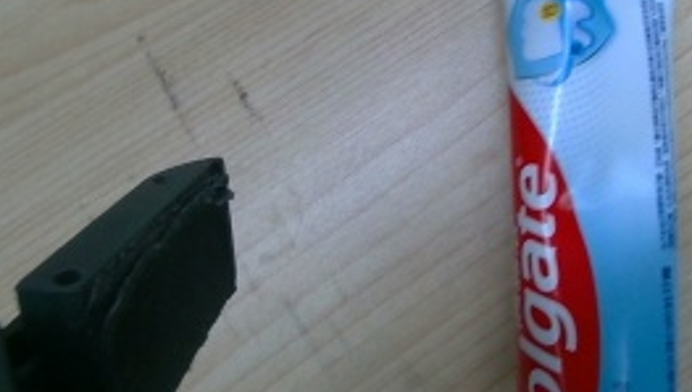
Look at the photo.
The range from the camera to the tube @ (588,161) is 13.2 cm.
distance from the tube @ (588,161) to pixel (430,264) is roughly 5.9 cm
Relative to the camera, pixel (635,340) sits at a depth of 13.1 cm.
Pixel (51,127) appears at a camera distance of 20.3 cm.
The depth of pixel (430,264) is 17.2 cm.
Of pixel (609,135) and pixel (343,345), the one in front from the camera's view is pixel (609,135).
